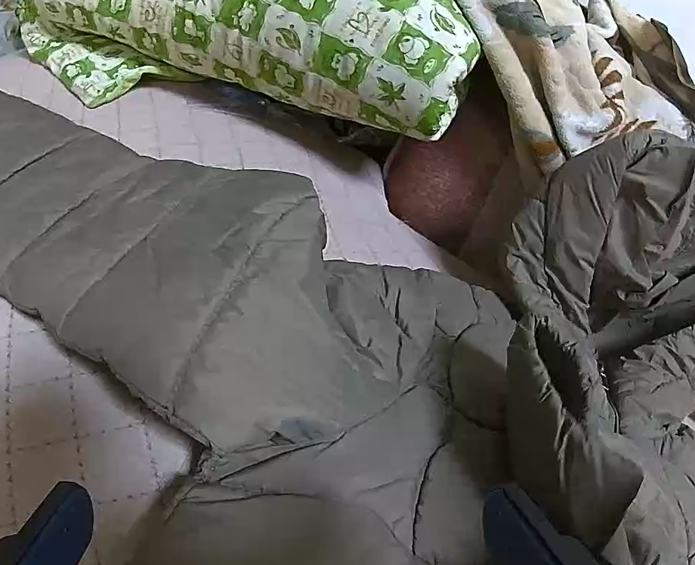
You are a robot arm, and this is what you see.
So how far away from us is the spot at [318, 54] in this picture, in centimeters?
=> About 34.3 centimeters.
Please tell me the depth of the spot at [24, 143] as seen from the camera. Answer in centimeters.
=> It's about 28.7 centimeters away.
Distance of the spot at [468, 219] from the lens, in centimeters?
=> Maybe 46.0 centimeters.
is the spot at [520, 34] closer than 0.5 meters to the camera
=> Yes.
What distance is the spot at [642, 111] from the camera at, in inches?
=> 16.8 inches, roughly.
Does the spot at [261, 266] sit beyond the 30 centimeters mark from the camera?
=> No.
